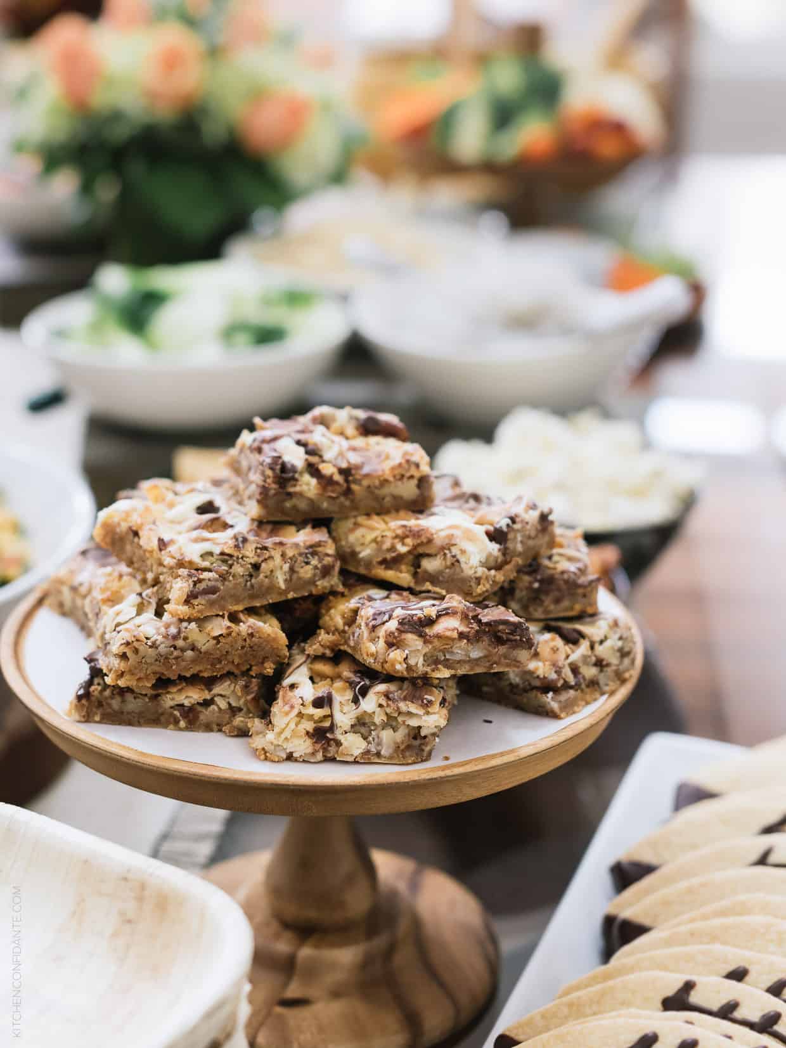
[request] How much larger is the depth of the green vegetable in bowl at (191, 310) than that of the white shredded food in dish at (577, 468) (millimeters)? No need to be exact. Reply in plain English.
[reply] The extra depth of the green vegetable in bowl at (191, 310) over the white shredded food in dish at (577, 468) is 180 mm.
[request] How far does the shallow white serving bowl at (524, 368) lie from the point of view of this shot (millimeters)? No need to be exact. Reply in plain English.
[reply] The shallow white serving bowl at (524, 368) is at a depth of 1256 mm.
[request] Okay, the surface at (258, 608) versus the surface at (206, 140): which one's closer to the camera? Reply in plain English.
[reply] When the surface at (258, 608) and the surface at (206, 140) are compared by distance to the camera, the closer is the surface at (258, 608).
[request] Let me know the depth of the surface at (243, 768). In millimeters, please. No need to be exact. Reply in plain English.
[reply] The range from the camera to the surface at (243, 768) is 768 mm.
[request] the depth at the surface at (687, 756) (millimeters)? No need to be exact. Reply in plain English.
[reply] The distance between the camera and the surface at (687, 756) comes out to 987 mm.
[request] distance from the green vegetable in bowl at (191, 310) to the white shredded food in dish at (577, 468) (millimeters)? No need to be exact. Reply in plain English.
[reply] From the green vegetable in bowl at (191, 310) to the white shredded food in dish at (577, 468) it is 337 mm.
